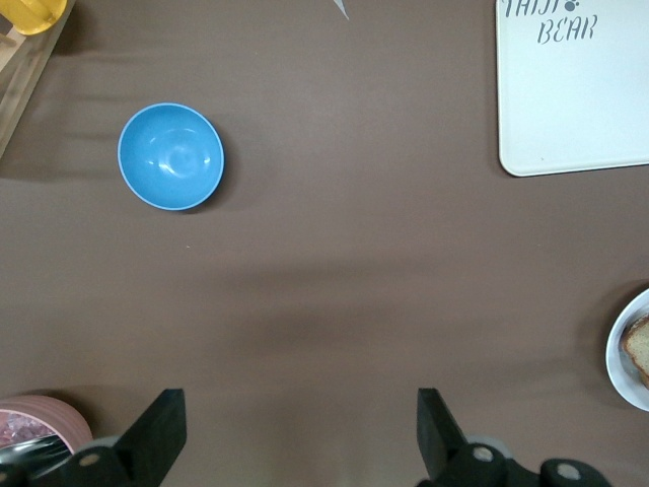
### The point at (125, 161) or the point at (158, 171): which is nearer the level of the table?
The point at (158, 171)

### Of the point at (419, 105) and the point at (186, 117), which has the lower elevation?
The point at (419, 105)

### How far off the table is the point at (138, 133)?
4.1 cm

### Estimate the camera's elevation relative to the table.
57.3 cm

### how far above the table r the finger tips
42.1 cm

